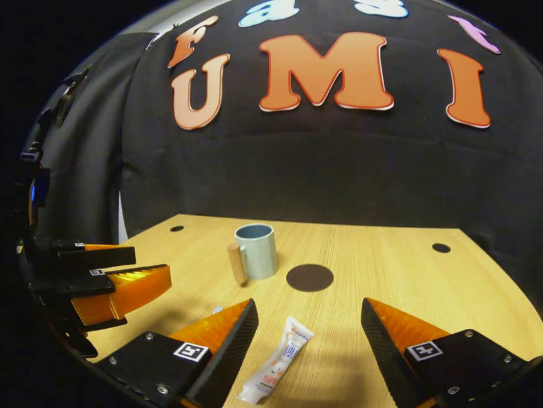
est. distance the cup at (256, 251) to the coaster at (311, 278) (cm): 11.2
direct distance the desk at (437, 299)–the spot at pixel (327, 168) (cm): 42.7
the desk at (437, 299) z-depth (cm): 20.4
est. distance the spot at pixel (463, 117) to the spot at pixel (361, 298) (cm): 54.1
distance the spot at pixel (211, 234) to the spot at pixel (160, 213) (cm): 40.5
the spot at pixel (327, 168) z distance from camera (cm): 50.8
the cup at (256, 251) distance to camera (cm): 32.9
Distance (the spot at pixel (311, 242), the spot at pixel (447, 218)) (cm): 40.6
